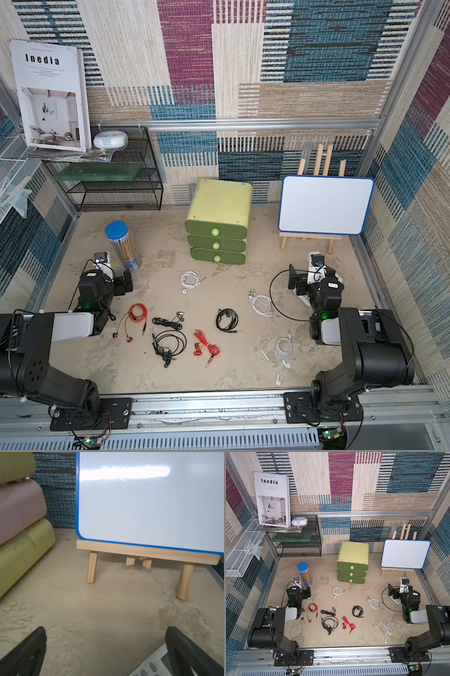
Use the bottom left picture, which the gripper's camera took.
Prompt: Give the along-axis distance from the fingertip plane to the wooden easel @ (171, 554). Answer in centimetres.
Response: 12.4cm

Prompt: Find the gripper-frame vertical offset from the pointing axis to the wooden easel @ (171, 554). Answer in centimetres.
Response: Up by 0.8cm

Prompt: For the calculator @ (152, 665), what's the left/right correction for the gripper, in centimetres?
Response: Right by 5.6cm

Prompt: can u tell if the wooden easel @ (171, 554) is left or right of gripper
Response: Right

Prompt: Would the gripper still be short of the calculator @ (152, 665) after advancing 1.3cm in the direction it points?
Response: Yes

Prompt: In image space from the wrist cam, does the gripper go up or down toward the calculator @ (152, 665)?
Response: Down

